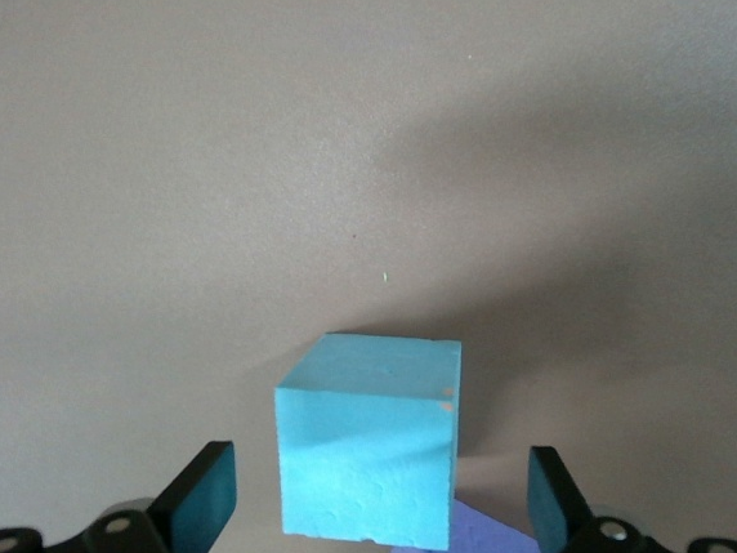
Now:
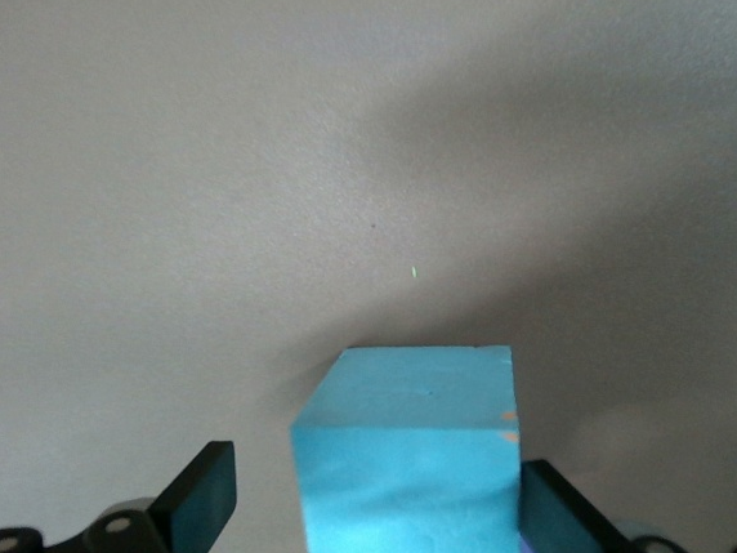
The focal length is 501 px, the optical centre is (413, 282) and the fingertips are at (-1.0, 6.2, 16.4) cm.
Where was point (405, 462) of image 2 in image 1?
[364, 422]
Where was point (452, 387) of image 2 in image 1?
[408, 368]
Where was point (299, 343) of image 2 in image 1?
[285, 328]
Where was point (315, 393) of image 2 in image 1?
[296, 365]
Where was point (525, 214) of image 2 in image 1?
[480, 236]
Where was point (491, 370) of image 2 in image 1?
[442, 358]
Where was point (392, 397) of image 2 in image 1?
[358, 373]
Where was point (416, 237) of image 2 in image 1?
[389, 248]
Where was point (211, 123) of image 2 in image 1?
[225, 139]
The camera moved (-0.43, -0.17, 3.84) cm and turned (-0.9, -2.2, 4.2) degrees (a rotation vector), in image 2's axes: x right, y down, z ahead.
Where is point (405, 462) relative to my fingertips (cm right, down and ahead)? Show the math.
Match in image 1: (364, 422)
Lens distortion: small
With the camera's turn undone = (364, 422) rotated by (0.9, 2.2, -4.2) degrees = (394, 416)
Disparity in y = 416 - 462 = -46 px
Pixels from centre = 416 - 282 = 134 px
Depth = (focal length * move down - pixels from centre * move ahead) / disparity = (501 * (-0.17) - 134 * 3.84) / (-46) = (-85.17 - 514.56) / (-46) = -599.73 / (-46) = 13.0 cm
Right of the camera = (x - centre x) * depth / focal length = (405 - 413) * 13.0 / 501 = -0.2 cm
Down from the camera = (y - centre y) * depth / focal length = (462 - 282) * 13.0 / 501 = 4.7 cm
Offset = (right, down, depth) - fingertips = (-0.2, 4.7, 13.0) - (-1.0, 6.2, 16.4) = (0.8, -1.5, -3.4) cm
Between the fingers? no
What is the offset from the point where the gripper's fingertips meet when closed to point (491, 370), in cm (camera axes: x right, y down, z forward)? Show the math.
Match in image 1: (442, 358)
Lens distortion: small
With the camera's turn undone = (442, 358) rotated by (0.9, 2.2, -4.2) degrees = (466, 347)
Disparity in x = 466 - 491 = -25 px
Pixels from centre = 466 - 413 = 53 px
Depth = (focal length * move right - pixels from centre * move ahead) / disparity = (501 * (-0.43) - 53 * 3.84) / (-25) = (-215.43 - 203.52) / (-25) = -418.95 / (-25) = 16.8 cm
Right of the camera = (x - centre x) * depth / focal length = (491 - 413) * 16.8 / 501 = 2.6 cm
Down from the camera = (y - centre y) * depth / focal length = (370 - 282) * 16.8 / 501 = 3.0 cm
Offset = (right, down, depth) - fingertips = (2.6, 3.0, 16.8) - (-1.0, 6.2, 16.4) = (3.6, -3.2, 0.4) cm
Between the fingers? no
